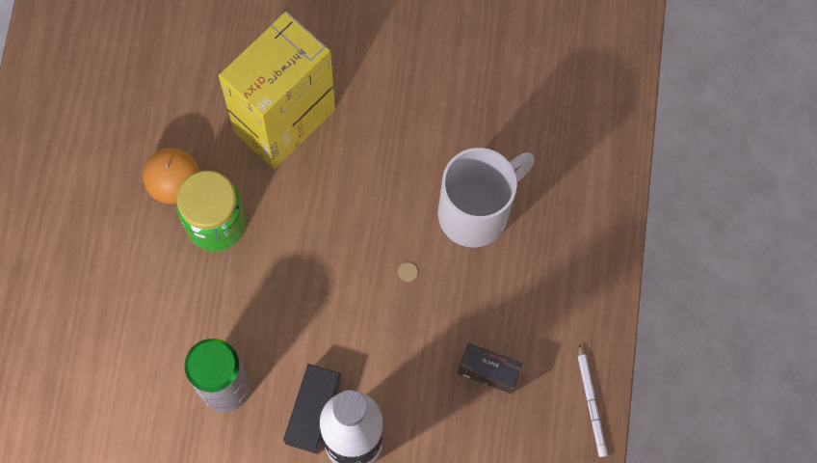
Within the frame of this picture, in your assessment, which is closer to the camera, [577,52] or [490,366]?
[490,366]

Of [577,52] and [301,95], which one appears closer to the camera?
[301,95]

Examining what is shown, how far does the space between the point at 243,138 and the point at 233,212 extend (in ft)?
0.424

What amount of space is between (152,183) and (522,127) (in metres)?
0.409

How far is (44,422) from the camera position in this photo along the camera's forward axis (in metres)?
1.564

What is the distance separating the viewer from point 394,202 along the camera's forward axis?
5.368 feet

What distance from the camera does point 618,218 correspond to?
64.41 inches

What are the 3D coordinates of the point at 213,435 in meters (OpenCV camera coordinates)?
(-0.203, 0.212, 1.564)

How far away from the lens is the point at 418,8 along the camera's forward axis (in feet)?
5.572

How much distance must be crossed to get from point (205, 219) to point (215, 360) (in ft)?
0.516

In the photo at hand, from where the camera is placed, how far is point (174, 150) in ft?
5.242

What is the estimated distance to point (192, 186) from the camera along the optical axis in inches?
60.41

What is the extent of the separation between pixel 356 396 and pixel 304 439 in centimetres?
19.9

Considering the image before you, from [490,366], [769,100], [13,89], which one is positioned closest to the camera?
[490,366]

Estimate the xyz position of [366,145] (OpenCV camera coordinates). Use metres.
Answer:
(-0.046, -0.095, 1.653)

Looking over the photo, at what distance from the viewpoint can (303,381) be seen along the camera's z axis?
1.541m

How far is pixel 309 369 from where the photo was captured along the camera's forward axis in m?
1.544
